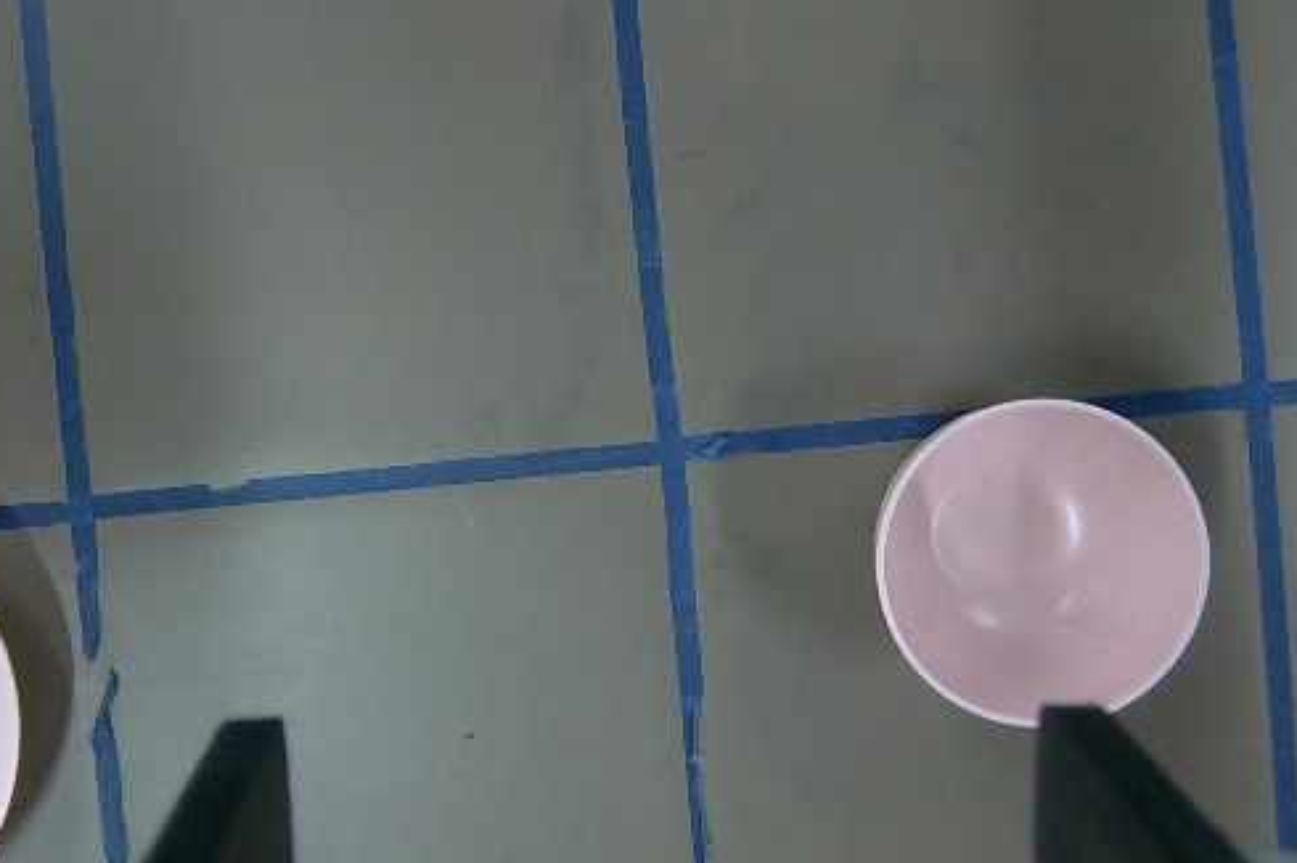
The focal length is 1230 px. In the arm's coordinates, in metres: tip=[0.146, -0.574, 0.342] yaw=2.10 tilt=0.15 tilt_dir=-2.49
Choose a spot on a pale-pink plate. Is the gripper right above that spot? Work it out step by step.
Pale-pink plate: pixel (1044, 546)
Spot straight below the gripper: (619, 478)
Gap right in the image ≈ 0.169 m
Gap up in the image ≈ -0.030 m
Image right, in the arm's axes = (cos(yaw), sin(yaw)) = (cos(2.10), sin(2.10)) = (-0.505, 0.863)
Image up, in the arm's axes = (-sin(yaw), cos(yaw)) = (-0.863, -0.505)
Move = gap right × image right + gap up × image up = 0.169 × (-0.505, 0.863) + (-0.030) × (-0.863, -0.505) = (-0.059, 0.161) m
Goal = tip + move = (0.146, -0.574) + (-0.059, 0.161) = (0.087, -0.413) m
Distance to move = √((-0.059)² + 0.161²) = 0.171 m
Lined up (within 0.02 m)? 0.171 ≥ 0.02, so no
